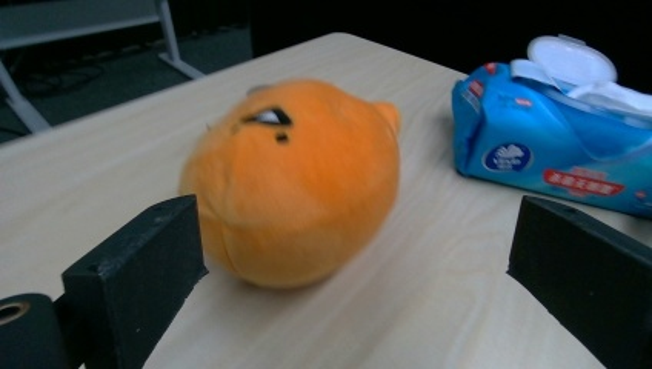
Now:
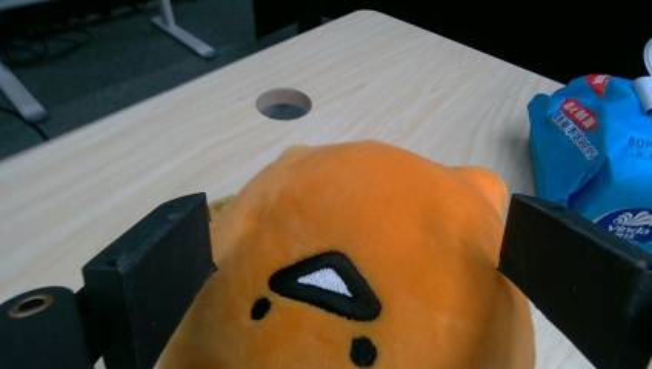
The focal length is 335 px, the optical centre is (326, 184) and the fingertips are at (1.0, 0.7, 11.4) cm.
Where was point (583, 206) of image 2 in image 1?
[475, 146]
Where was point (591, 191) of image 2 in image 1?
[479, 134]
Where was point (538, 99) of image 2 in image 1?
[458, 84]
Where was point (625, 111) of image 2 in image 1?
[499, 80]
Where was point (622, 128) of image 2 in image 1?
[495, 90]
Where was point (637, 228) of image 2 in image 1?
[511, 159]
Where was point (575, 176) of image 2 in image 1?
[468, 125]
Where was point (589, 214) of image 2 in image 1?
[478, 151]
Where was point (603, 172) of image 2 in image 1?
[483, 119]
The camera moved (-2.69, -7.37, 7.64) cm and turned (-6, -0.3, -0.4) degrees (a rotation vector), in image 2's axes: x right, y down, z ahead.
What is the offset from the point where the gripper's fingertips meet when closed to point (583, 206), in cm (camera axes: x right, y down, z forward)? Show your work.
In image 1: (475, 146)
Lens distortion: small
Corrected for the turn = (475, 146) rotated by (6, 0.3, 0.4) degrees = (480, 111)
Disparity in x = 480 - 583 = -103 px
Pixels from centre = 480 - 326 = 154 px
Depth = (focal length × move right - pixels from centre × move ahead) / disparity = (335 × (-2.69) - 154 × 7.64) / (-103) = (-901.15 - 1176.56) / (-103) = -2077.71 / (-103) = 20.2 cm
Right of the camera ≈ 15.7 cm
Down from the camera ≈ 1.3 cm
From the fingertips = (right, down, depth) - fingertips = (15.7, 1.3, 20.2) - (1.0, 0.7, 11.4) = (14.7, 0.6, 8.8) cm
Between the fingers? no
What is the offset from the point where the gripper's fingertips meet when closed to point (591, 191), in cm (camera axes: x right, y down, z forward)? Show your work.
In image 1: (479, 134)
Lens distortion: small
Corrected for the turn = (479, 134) rotated by (6, 0.3, 0.4) degrees = (485, 98)
Disparity in x = 485 - 591 = -106 px
Pixels from centre = 485 - 326 = 159 px
Depth = (focal length × move right - pixels from centre × move ahead) / disparity = (335 × (-2.69) - 159 × 7.64) / (-106) = (-901.15 - 1214.76) / (-106) = -2115.91 / (-106) = 20.0 cm
Right of the camera ≈ 16.0 cm
Down from the camera ≈ 0.4 cm
From the fingertips = (right, down, depth) - fingertips = (16.0, 0.4, 20.0) - (1.0, 0.7, 11.4) = (15.0, -0.3, 8.6) cm
Between the fingers? no
